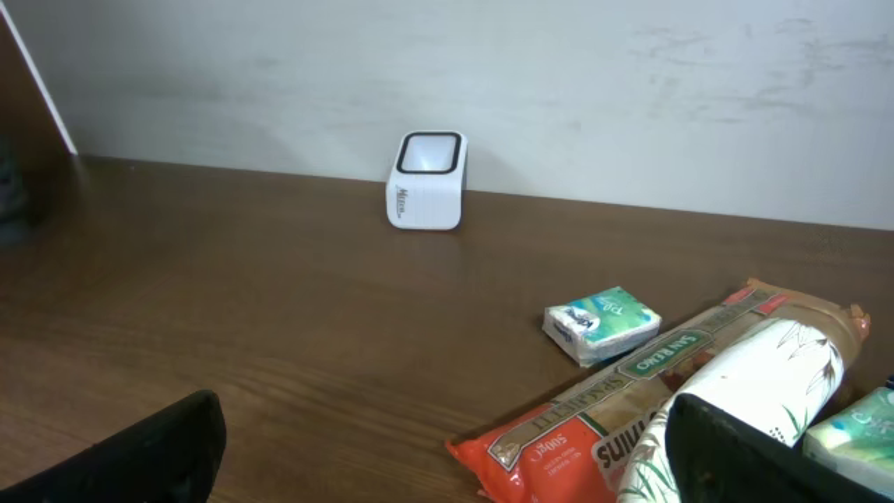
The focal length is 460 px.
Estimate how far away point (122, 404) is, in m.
0.327
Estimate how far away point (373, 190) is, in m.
0.676
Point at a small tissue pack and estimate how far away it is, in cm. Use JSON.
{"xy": [604, 323], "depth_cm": 34.1}
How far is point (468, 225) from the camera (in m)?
0.559
